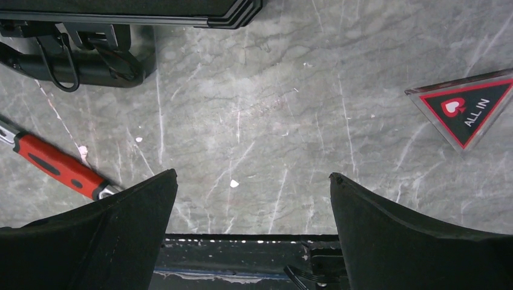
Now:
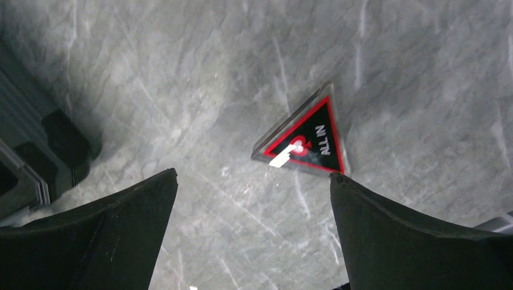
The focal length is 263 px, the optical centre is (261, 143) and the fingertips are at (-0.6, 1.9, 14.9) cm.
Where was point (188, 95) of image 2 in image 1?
[399, 4]
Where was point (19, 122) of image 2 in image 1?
out of view
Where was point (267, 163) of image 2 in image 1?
[409, 106]
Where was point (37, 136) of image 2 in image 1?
out of view
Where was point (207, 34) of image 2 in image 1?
out of view
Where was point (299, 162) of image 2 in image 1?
[438, 119]
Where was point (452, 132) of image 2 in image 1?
out of view
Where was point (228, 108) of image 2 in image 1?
[421, 40]
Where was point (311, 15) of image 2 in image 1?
out of view
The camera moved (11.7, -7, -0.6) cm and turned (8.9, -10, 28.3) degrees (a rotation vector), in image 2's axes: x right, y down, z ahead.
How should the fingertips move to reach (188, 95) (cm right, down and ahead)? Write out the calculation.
Match in image 1: (399, 4)
Lens distortion: small
With the camera's turn undone = (399, 4) rotated by (-8.9, 10, -28.3) degrees = (370, -16)
Disparity in x = 370 − 188 = 182 px
Pixels from centre = 370 − 261 = 109 px
Depth = (focal length × move right − pixels from centre × move ahead) ÷ disparity = (263 × 11.7 − 109 × (-0.6)) ÷ 182 = (3077.1 − (-65.4)) ÷ 182 = 3142.5 ÷ 182 = 17.3 cm
Right of the camera = (x − centre x) × depth ÷ focal length = (188 − 261) × 17.3 ÷ 263 = -4.8 cm
Down from the camera = (y − centre y) × depth ÷ focal length = (95 − 143) × 17.3 ÷ 263 = -3.2 cm
From the fingertips = (right, down, depth) − fingertips = (-4.8, -3.2, 17.3) − (-0.6, 1.9, 14.9) = (-4.2, -5.1, 2.4) cm
Would closing now pinch that exact spot? no
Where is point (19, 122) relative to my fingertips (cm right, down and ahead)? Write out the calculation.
Match in image 1: out of view, so can't triangulate
Estimated depth ≈ 15.3 cm
Right of the camera = (x − centre x) × depth ÷ focal length = (19 − 261) × 15.3 ÷ 263 = -14.1 cm
Down from the camera = (y − centre y) × depth ÷ focal length = (122 − 143) × 15.3 ÷ 263 = -1.2 cm
From the fingertips = (right, down, depth) − fingertips = (-14.1, -1.2, 15.3) − (-0.6, 1.9, 14.9) = (-13.5, -3.1, 0.4) cm
Would closing now pinch that exact spot? no
